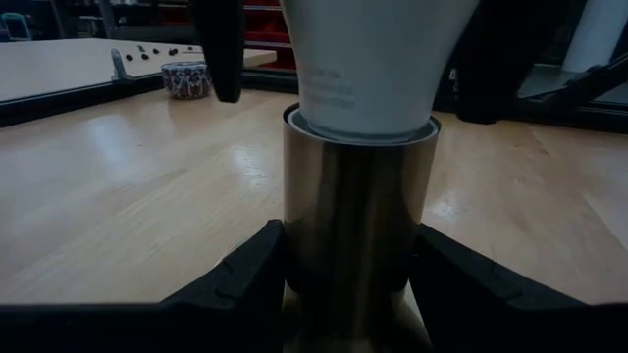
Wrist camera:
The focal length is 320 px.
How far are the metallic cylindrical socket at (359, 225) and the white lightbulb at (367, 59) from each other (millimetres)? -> Approximately 39 mm.
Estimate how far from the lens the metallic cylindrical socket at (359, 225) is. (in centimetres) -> Approximately 7.9 cm.
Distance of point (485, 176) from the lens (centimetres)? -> Approximately 23.2 cm.
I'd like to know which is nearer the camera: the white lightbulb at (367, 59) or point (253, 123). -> The white lightbulb at (367, 59).
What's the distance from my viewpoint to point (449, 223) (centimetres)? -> Approximately 17.6 cm.
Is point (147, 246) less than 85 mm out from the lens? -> No.
